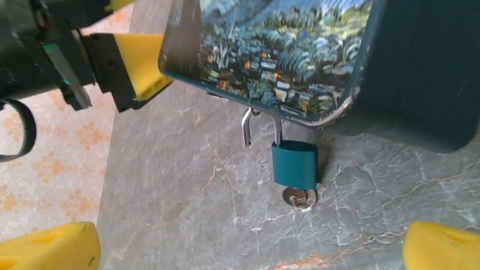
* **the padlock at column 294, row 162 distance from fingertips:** 8.4 cm
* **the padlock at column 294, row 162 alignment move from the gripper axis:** 2.3 cm right / 2.7 cm down
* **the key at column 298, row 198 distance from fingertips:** 10.3 cm
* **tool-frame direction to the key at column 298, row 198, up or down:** down
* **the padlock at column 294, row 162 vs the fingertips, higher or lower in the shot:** higher
